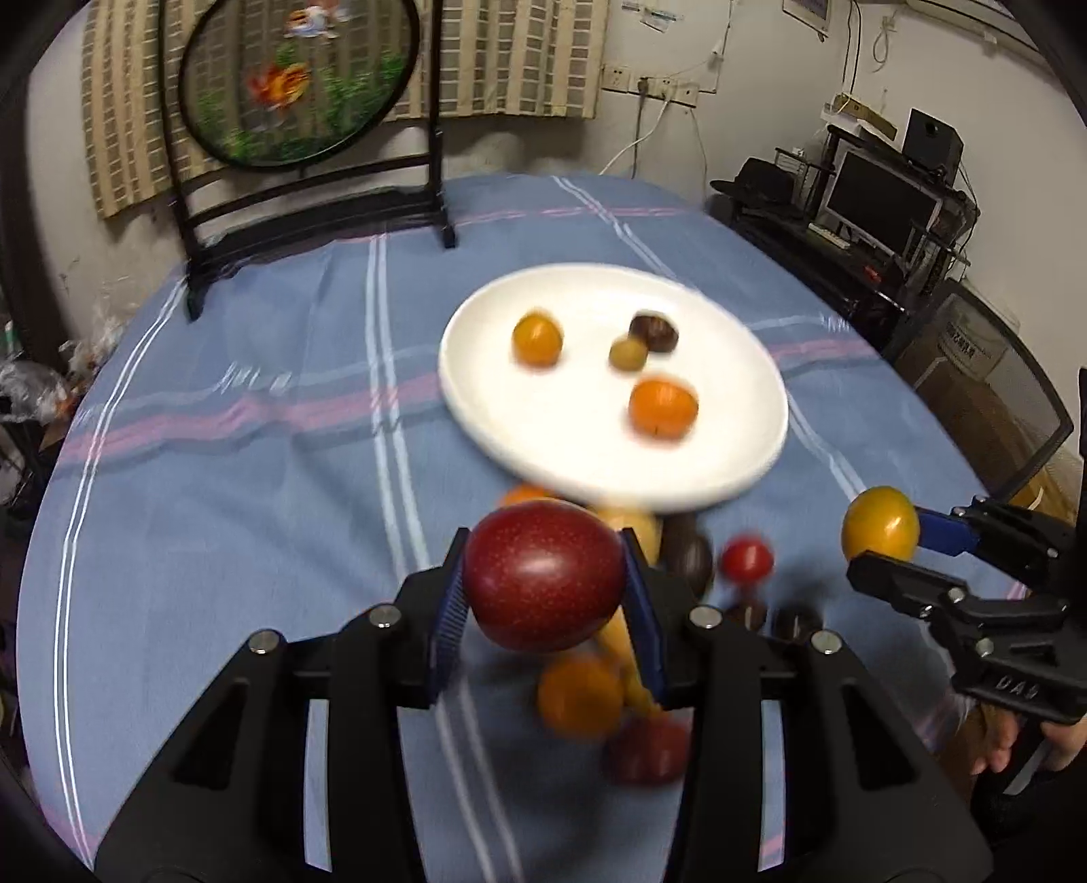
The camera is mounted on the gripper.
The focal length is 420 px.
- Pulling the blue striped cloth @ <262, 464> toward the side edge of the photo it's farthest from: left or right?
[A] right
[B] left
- [A]
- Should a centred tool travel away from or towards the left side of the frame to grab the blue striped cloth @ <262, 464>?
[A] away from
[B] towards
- [B]
